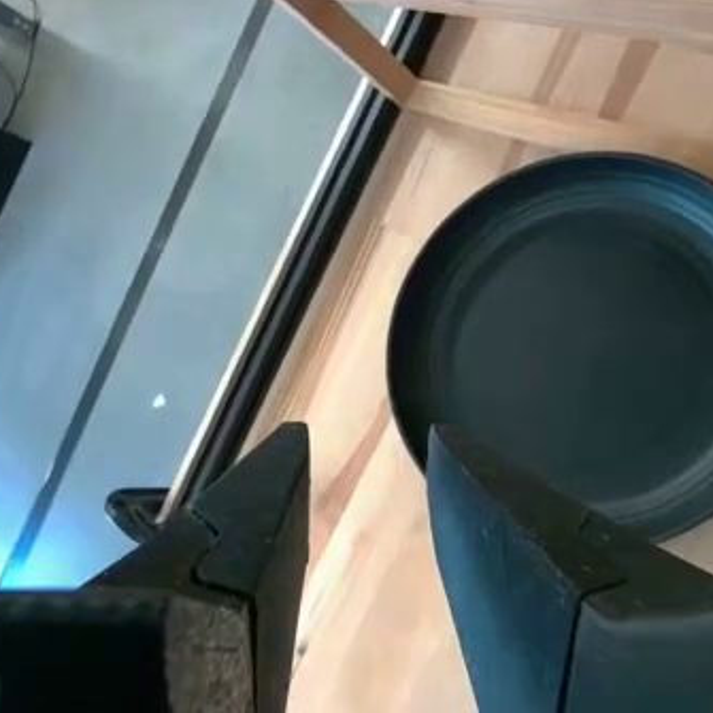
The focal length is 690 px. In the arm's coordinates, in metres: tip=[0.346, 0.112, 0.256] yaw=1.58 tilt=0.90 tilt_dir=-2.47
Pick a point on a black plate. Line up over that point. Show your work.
Black plate: pixel (599, 326)
Spot straight below the gripper: (689, 520)
Error right in the image ≈ -0.029 m
Error up in the image ≈ 0.096 m
Image right, in the arm's axes = (cos(yaw), sin(yaw)) = (cos(1.58), sin(1.58)) = (-0.009, 1.000)
Image up, in the arm's axes = (-sin(yaw), cos(yaw)) = (-1.000, -0.009)
Move = error right × image right + error up × image up = -0.029 × (-0.009, 1.000) + 0.096 × (-1.000, -0.009) = (-0.096, -0.030) m
Goal = tip + move = (0.346, 0.112) + (-0.096, -0.030) = (0.250, 0.082) m
Length of the move = √((-0.096)² + (-0.030)²) = 0.101 m
Lined up before the move (within 0.02 m)? 0.101 ≥ 0.02, so no
